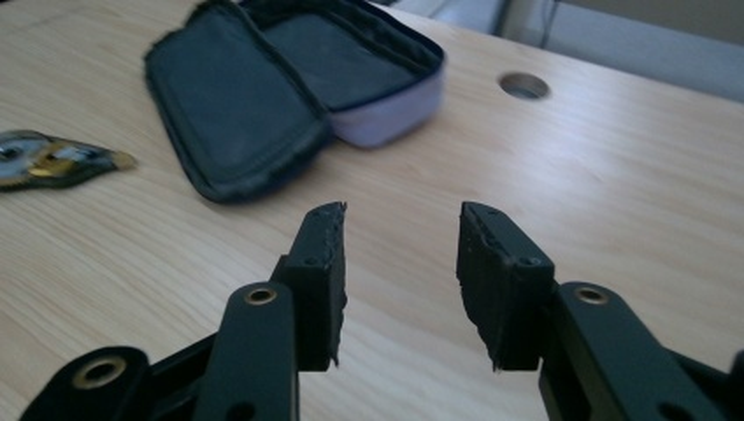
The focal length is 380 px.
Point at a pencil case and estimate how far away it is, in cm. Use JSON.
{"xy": [279, 74], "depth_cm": 29.7}
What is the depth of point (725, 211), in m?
0.276
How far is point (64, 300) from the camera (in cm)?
20.8
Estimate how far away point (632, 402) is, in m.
0.047
